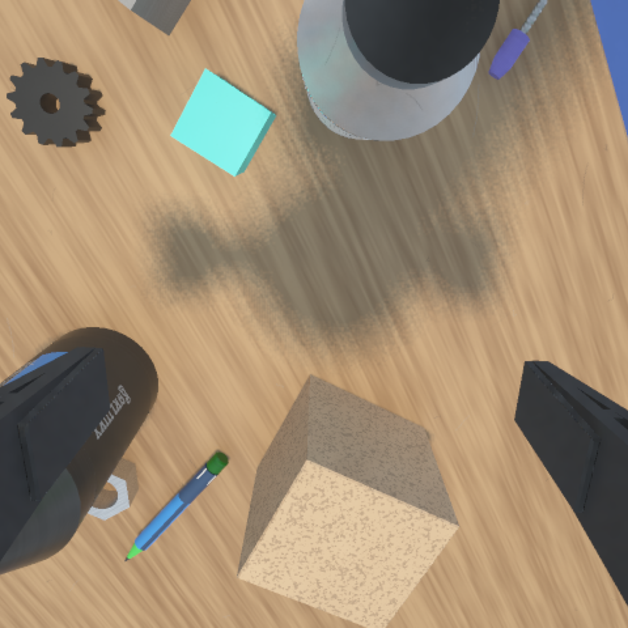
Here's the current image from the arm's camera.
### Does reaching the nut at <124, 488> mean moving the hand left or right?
Left

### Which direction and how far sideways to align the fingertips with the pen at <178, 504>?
Left by 88 mm

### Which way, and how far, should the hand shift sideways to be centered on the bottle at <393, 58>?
Right by 16 mm

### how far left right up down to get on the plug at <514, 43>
Right by 92 mm; up by 98 mm

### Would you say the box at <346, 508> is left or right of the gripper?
Right

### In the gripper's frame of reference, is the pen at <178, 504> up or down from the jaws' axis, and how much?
Down by 156 mm

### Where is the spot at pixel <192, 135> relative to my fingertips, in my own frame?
Left by 55 mm; up by 58 mm; forward by 128 mm

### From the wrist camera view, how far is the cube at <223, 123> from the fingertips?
149 mm

